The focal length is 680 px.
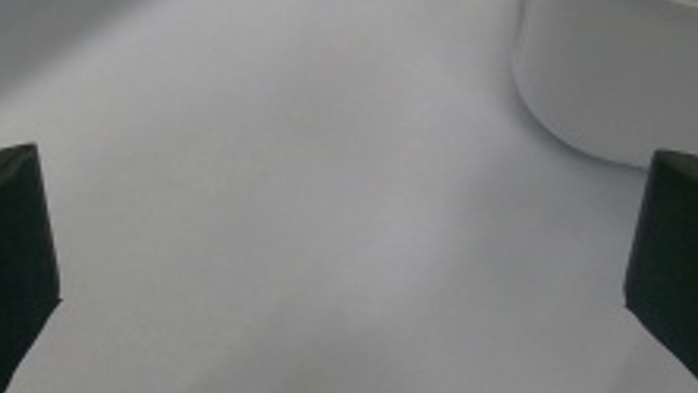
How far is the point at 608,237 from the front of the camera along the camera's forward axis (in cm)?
15.3

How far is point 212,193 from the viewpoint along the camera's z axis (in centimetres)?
16.0

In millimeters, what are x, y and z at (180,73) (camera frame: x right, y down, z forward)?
(-45, -32, 178)

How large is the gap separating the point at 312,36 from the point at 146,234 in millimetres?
69

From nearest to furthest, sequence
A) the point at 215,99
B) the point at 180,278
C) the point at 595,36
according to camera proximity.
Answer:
the point at 595,36 < the point at 180,278 < the point at 215,99

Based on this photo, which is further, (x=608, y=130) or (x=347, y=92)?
(x=347, y=92)

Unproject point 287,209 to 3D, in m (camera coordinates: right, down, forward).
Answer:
(-0.014, 0.003, 0.157)

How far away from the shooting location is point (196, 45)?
7.16 inches

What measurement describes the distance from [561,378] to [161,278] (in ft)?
0.28

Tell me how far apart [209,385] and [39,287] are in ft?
0.18

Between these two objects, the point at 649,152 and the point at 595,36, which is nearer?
the point at 595,36

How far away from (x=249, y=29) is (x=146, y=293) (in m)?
0.08

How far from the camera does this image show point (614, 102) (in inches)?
5.57

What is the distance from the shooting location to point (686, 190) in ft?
0.30

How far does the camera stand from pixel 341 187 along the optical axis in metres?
0.16

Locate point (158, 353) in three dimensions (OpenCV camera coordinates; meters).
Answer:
(-0.040, 0.033, 0.141)

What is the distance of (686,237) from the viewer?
3.64 inches

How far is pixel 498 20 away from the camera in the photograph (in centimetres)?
18.4

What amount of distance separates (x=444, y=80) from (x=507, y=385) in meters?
0.08

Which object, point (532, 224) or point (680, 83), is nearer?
point (680, 83)

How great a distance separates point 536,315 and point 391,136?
0.175 feet

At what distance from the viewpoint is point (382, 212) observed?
15.7 centimetres

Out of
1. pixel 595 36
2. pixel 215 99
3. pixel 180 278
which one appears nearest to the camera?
pixel 595 36
